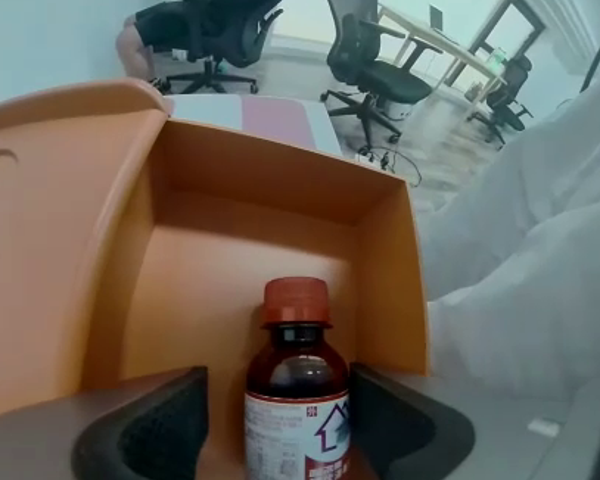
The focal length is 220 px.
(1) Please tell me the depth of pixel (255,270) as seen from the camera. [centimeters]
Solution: Pixel (255,270) has a depth from the camera of 13.0 cm.
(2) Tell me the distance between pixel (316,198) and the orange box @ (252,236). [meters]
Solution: The Euclidean distance from pixel (316,198) to the orange box @ (252,236) measures 0.047 m.
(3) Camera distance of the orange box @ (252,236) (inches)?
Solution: The orange box @ (252,236) sits 5.4 in from the camera.
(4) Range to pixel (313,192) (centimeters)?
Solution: Relative to the camera, pixel (313,192) sits at a depth of 13.7 cm.
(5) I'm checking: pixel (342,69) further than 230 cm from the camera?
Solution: nope
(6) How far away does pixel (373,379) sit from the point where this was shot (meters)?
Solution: Relative to the camera, pixel (373,379) sits at a depth of 0.067 m.
